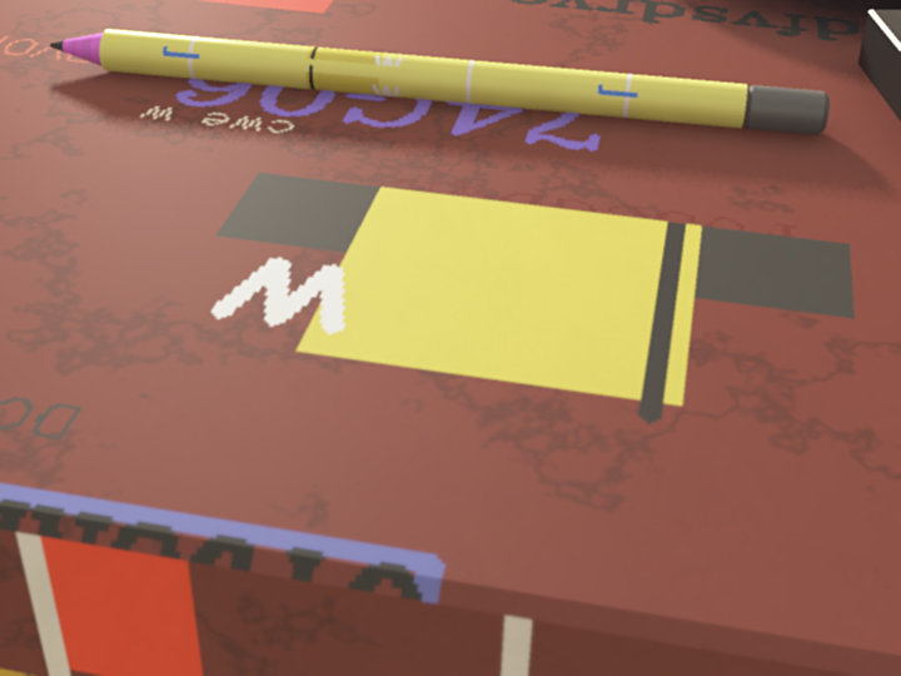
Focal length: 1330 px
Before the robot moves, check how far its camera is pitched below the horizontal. 36°
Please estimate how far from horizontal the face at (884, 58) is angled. 90°
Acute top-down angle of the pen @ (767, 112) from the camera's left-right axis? 9°
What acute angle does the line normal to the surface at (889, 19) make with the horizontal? 89°
